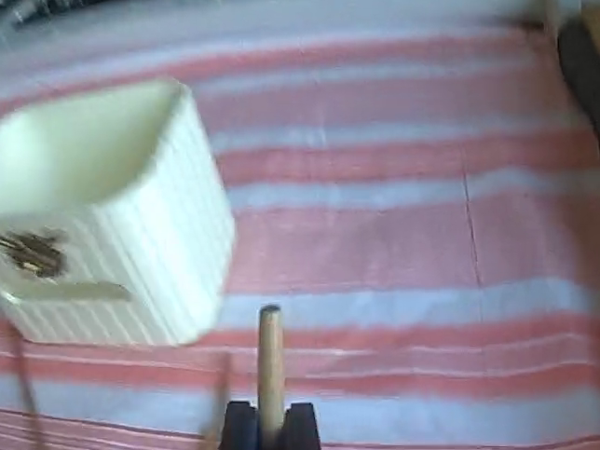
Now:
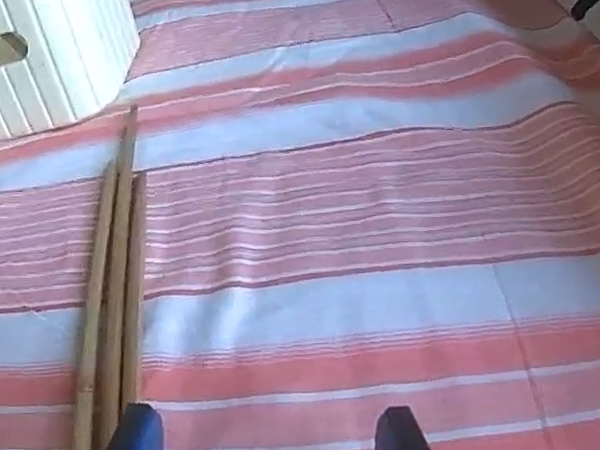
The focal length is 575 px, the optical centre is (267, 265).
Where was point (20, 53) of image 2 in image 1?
[123, 297]
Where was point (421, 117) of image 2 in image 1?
[475, 427]
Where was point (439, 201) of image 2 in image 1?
out of view
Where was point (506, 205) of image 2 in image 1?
out of view
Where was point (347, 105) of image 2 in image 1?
[416, 398]
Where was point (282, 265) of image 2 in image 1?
out of view
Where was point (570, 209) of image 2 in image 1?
out of view
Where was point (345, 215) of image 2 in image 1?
out of view
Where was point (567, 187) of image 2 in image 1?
out of view
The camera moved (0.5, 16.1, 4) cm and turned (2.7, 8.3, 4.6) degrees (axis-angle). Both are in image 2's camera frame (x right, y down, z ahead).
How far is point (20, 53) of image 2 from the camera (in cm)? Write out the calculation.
Match in image 1: (123, 297)
Lens distortion: too large to triangulate
Depth ≈ 28.2 cm
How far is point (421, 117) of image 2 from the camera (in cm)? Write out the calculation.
Match in image 1: (475, 427)
Lens distortion: too large to triangulate
Depth ≈ 25.3 cm
